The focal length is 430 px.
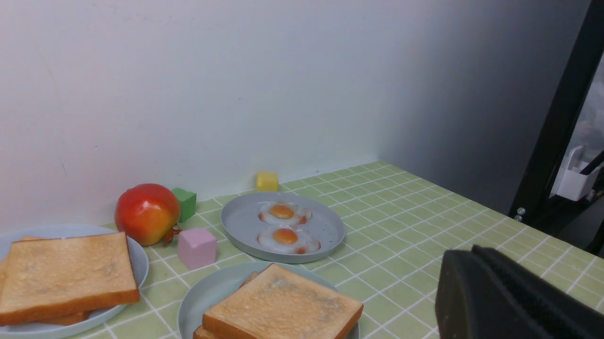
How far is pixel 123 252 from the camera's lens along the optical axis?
49.0 cm

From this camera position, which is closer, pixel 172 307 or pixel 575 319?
pixel 575 319

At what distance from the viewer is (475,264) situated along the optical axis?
0.105m

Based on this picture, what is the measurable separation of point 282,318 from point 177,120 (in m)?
0.334

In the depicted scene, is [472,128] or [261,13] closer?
[261,13]

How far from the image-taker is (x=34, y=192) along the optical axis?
1.714 feet

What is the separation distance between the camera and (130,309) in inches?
18.21

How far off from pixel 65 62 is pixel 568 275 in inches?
31.81

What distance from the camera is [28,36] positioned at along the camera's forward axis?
460mm

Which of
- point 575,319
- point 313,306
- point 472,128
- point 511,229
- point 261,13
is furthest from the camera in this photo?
point 472,128

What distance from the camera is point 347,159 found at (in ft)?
3.012

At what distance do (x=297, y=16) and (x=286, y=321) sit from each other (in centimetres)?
48.1

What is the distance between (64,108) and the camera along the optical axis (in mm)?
512

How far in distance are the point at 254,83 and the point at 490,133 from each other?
942 millimetres

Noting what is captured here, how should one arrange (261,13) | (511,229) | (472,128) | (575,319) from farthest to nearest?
(472,128)
(511,229)
(261,13)
(575,319)

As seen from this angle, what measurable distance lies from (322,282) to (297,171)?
307 millimetres

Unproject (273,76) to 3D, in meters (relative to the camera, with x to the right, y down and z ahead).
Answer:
(-0.051, -0.162, 0.702)

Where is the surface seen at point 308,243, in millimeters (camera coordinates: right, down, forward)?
(6, 105, 654)

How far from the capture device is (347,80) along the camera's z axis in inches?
32.41

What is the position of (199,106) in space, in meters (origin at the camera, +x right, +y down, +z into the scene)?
(-0.156, -0.102, 0.630)

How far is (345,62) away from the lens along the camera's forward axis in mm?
803

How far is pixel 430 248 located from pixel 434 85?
0.472 m

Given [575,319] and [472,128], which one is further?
[472,128]
